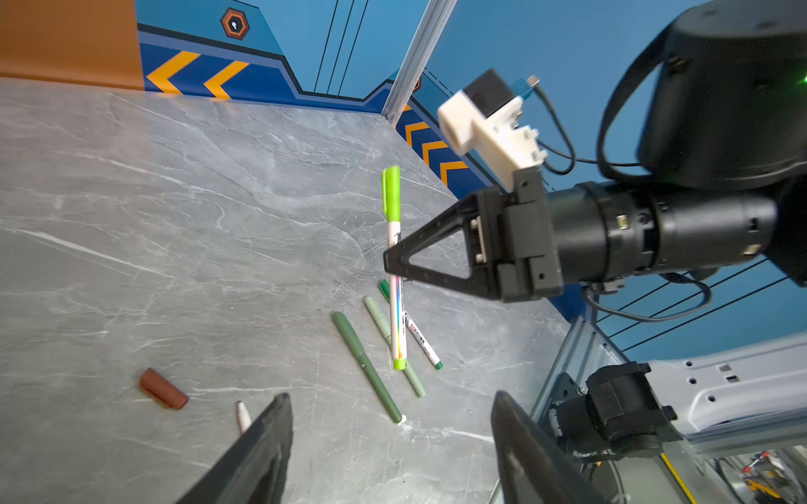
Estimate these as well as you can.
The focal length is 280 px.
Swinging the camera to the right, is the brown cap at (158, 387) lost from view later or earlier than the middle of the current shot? Earlier.
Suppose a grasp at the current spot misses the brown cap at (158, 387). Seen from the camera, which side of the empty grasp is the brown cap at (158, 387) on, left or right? Left.
